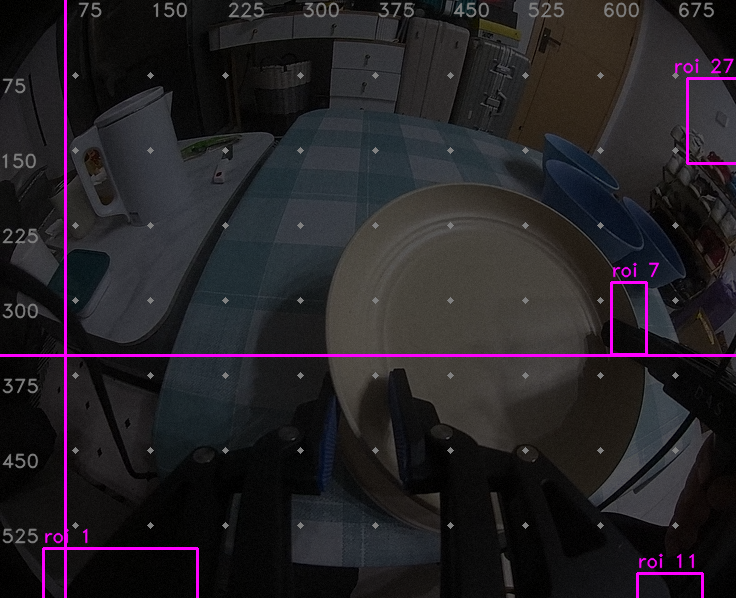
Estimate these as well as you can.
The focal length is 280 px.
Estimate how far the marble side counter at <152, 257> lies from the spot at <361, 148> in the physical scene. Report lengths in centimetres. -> 37.1
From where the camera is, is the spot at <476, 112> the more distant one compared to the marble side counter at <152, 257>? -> yes
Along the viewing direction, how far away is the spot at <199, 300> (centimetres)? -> 21.4
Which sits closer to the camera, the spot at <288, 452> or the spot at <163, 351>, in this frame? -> spot at <288, 452>
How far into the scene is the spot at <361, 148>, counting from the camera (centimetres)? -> 39.1
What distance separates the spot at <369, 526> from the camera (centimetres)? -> 13.6
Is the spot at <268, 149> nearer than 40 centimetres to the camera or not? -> no
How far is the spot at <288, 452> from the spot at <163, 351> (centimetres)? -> 37.3
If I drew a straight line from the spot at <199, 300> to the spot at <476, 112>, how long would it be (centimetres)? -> 159.5
